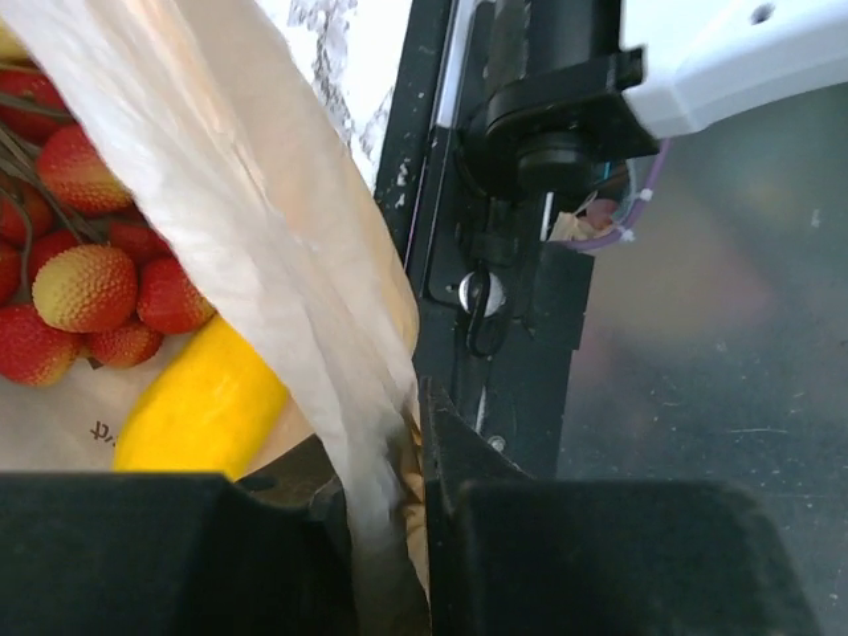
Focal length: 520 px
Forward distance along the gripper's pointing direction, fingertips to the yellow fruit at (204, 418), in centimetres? 3.6
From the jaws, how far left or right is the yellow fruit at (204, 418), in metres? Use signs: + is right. -0.094
